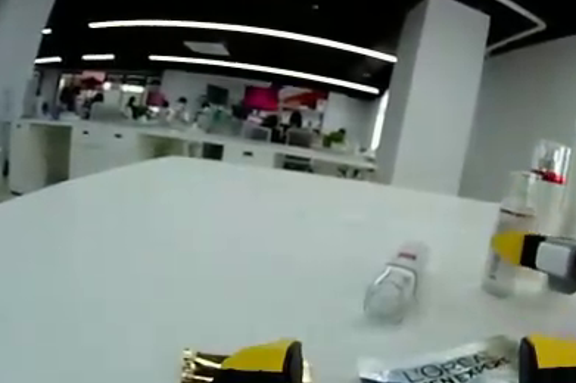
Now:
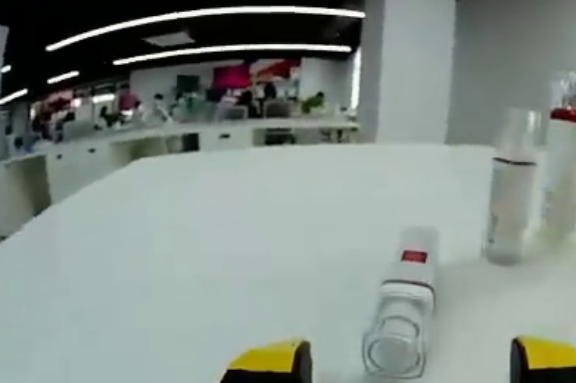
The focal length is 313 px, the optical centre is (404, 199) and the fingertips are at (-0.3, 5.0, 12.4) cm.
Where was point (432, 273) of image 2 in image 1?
[419, 269]
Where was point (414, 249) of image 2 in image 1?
[407, 252]
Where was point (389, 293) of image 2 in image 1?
[377, 287]
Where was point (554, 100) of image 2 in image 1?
[533, 163]
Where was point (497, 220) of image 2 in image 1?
[499, 259]
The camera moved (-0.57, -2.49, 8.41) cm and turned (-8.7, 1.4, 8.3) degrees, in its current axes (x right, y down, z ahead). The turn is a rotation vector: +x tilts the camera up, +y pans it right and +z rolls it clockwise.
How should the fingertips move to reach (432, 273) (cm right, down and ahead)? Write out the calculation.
Match in image 1: (419, 269)
Lens distortion: small
Corrected for the turn = (419, 269) rotated by (8.7, -1.4, -8.3) degrees = (417, 218)
Parallax in y = 218 - 273 = -55 px
Pixels from centre = 218 - 199 = 19 px
Depth = (focal length * move down - pixels from centre * move ahead) / parallax = (313 * (-2.49) - 19 * 8.41) / (-55) = (-779.37 - 159.79) / (-55) = -939.16 / (-55) = 17.1 cm
Right of the camera = (x - centre x) * depth / focal length = (432 - 404) * 17.1 / 313 = 1.5 cm
Down from the camera = (y - centre y) * depth / focal length = (273 - 199) * 17.1 / 313 = 4.0 cm
Offset = (right, down, depth) - fingertips = (1.5, 4.0, 17.1) - (-0.3, 5.0, 12.4) = (1.8, -1.0, 4.7) cm
Would closing now pinch that exact spot? no
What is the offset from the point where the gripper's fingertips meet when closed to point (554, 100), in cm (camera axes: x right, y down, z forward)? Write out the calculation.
Match in image 1: (533, 163)
Lens distortion: too large to triangulate
Depth ≈ 26.5 cm
Right of the camera ≈ 14.4 cm
Down from the camera ≈ -9.5 cm
Offset = (right, down, depth) - fingertips = (14.4, -9.5, 26.5) - (-0.3, 5.0, 12.4) = (14.7, -14.5, 14.1) cm
Would closing now pinch that exact spot? no
